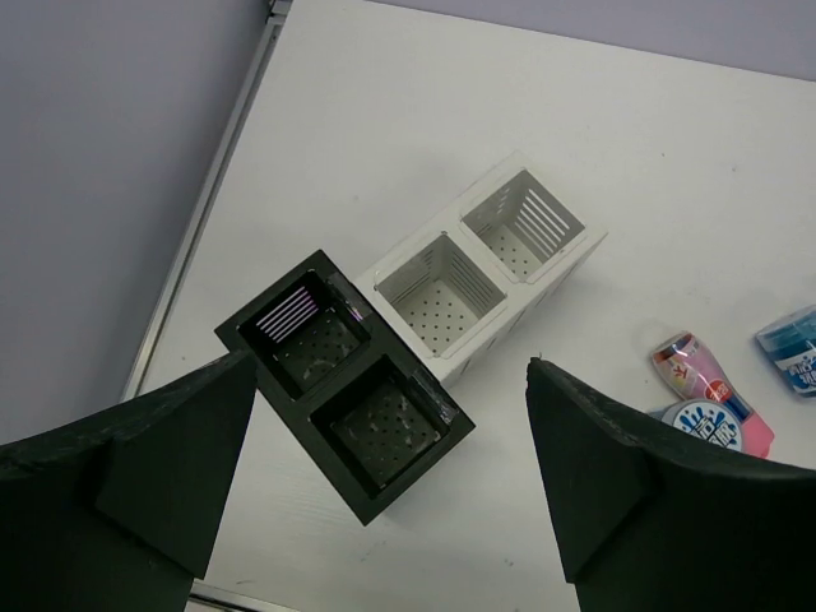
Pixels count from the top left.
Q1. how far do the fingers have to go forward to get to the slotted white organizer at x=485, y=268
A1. Looks like 19.8 centimetres.

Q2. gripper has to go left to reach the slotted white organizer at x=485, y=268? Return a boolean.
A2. false

